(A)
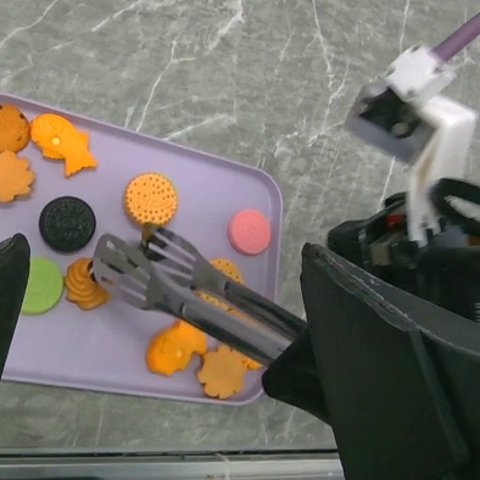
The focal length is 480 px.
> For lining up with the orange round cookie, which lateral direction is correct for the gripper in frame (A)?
left
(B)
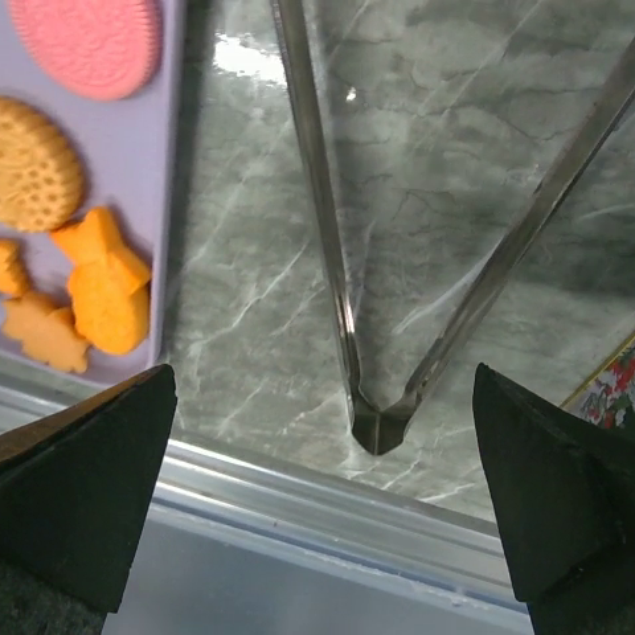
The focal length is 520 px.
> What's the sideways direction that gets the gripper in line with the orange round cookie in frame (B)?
left
